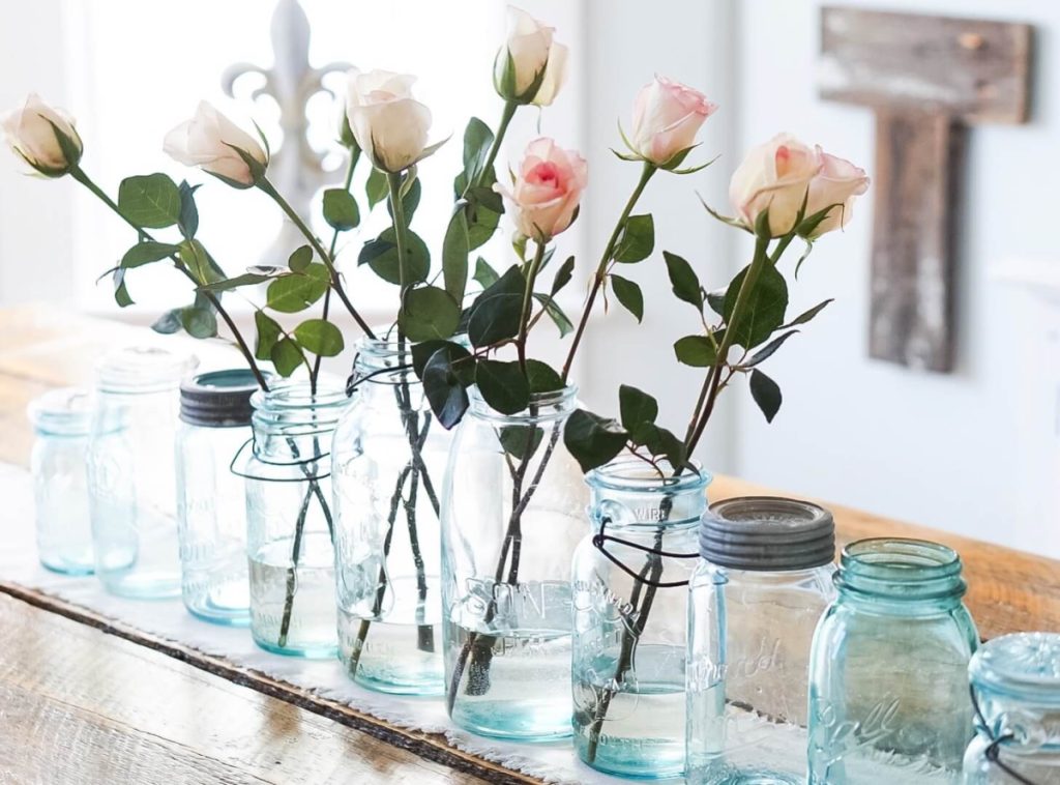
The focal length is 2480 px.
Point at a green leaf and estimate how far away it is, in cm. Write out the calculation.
Position in the image: (455, 255)
Edge pixels: (453, 299), (457, 204)
Span in pixels = sqrt((457 - 453)^2 + (299 - 204)^2) = 95 px
Actual span: about 5.9 cm
Depth = focal length * actual span / span in pixels = 2480 * 5.9 / 95 = 154.0 cm
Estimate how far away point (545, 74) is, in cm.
151.5
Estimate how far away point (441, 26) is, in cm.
409.6
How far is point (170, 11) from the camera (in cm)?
401.6
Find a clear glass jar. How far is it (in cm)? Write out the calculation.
Position in the image: (509, 569)
Edge pixels: (505, 737), (534, 397)
Span in pixels = sqrt((534 - 505)^2 + (737 - 397)^2) = 341 px
Actual span: about 21.4 cm
Depth = focal length * actual span / span in pixels = 2480 * 21.4 / 341 = 155.6 cm
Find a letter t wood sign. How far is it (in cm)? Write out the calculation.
Position in the image: (921, 150)
Edge pixels: (912, 364), (928, 17)
Span in pixels = sqrt((928 - 912)^2 + (364 - 17)^2) = 347 px
Actual span: about 49.3 cm
Depth = focal length * actual span / span in pixels = 2480 * 49.3 / 347 = 352.3 cm
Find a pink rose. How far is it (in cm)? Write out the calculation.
Position in the image: (546, 190)
Edge pixels: (532, 238), (559, 147)
Span in pixels = sqrt((559 - 532)^2 + (238 - 147)^2) = 95 px
Actual span: about 5.5 cm
Depth = focal length * actual span / span in pixels = 2480 * 5.5 / 95 = 143.6 cm
